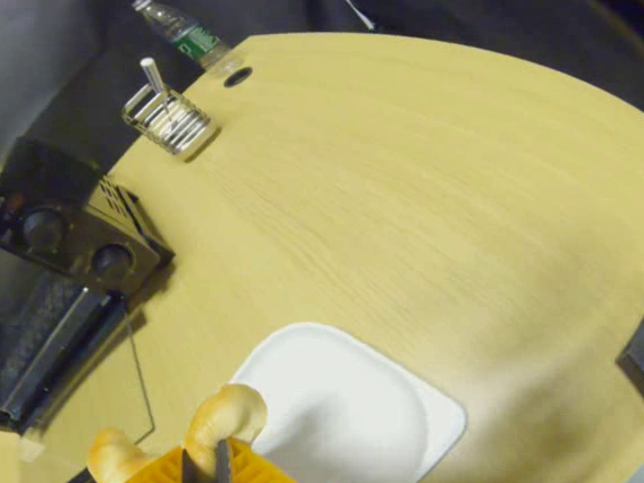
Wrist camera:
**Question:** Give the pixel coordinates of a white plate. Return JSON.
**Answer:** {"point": [356, 423]}

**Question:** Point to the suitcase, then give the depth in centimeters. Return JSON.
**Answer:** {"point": null, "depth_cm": null}

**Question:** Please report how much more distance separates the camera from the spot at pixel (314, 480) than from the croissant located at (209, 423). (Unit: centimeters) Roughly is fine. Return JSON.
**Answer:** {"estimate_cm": 4}

